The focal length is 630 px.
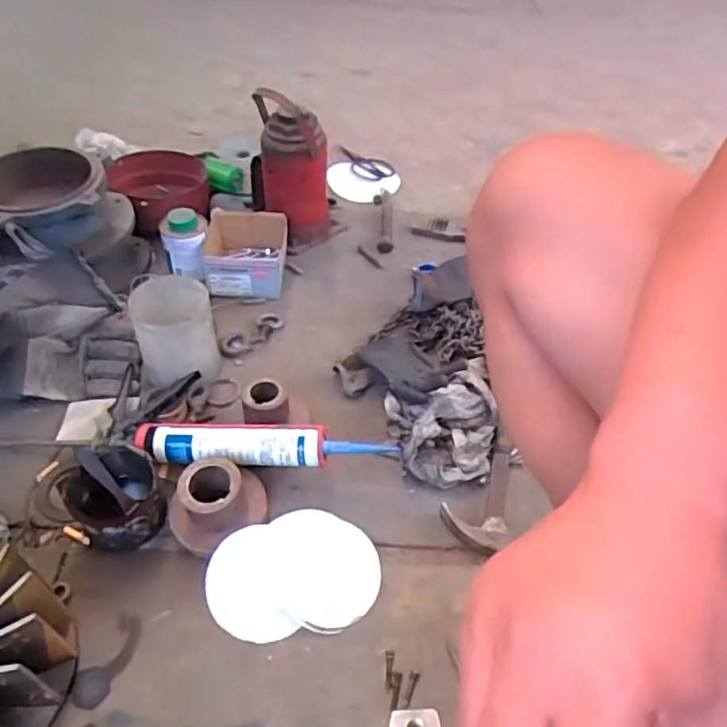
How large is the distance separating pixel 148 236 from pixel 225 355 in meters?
0.40

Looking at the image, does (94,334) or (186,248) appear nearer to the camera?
(94,334)

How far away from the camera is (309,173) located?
1.19 m

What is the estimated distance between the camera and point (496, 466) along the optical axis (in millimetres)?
875

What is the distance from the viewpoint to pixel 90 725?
0.64 metres

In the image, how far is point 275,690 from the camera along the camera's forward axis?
0.68m

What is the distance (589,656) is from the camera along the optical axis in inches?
8.15

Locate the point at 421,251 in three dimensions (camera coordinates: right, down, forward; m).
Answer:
(0.118, -0.230, 1.296)

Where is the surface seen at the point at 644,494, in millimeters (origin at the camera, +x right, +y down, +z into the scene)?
(113, 53, 255)

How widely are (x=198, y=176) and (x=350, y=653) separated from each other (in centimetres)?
110.2

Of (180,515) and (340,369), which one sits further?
(340,369)

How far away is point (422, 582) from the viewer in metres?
0.76

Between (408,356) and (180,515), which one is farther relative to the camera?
(408,356)

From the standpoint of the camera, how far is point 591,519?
0.843 ft

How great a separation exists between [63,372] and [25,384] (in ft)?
0.17

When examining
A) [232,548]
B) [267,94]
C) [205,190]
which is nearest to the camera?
[232,548]

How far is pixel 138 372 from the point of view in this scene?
996 mm

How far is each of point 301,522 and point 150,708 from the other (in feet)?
0.83

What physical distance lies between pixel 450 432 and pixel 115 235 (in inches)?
26.01

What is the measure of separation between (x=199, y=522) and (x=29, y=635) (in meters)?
0.22

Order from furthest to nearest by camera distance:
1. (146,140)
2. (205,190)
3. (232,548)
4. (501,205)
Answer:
(146,140)
(205,190)
(232,548)
(501,205)

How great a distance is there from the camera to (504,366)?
0.46 metres

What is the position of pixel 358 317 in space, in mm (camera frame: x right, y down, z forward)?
(-9, -82, 1143)
